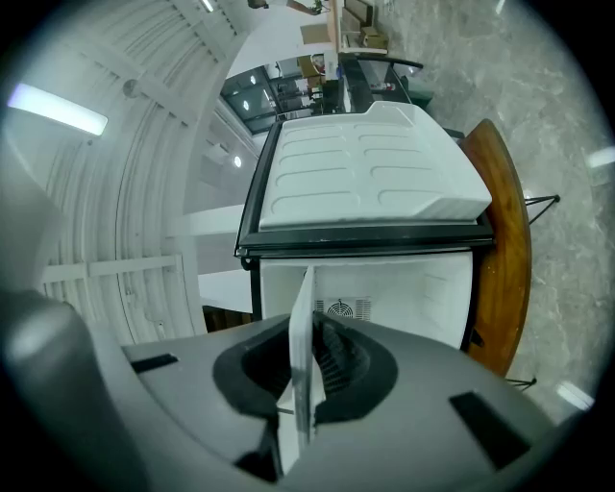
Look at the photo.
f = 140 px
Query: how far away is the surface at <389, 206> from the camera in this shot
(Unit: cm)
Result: 22.0 cm
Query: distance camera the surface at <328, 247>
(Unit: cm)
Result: 20.6 cm
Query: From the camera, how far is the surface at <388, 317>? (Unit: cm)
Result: 41.3 cm
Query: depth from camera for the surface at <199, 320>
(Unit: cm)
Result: 148.4 cm
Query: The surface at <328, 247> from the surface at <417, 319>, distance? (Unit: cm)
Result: 44.5 cm
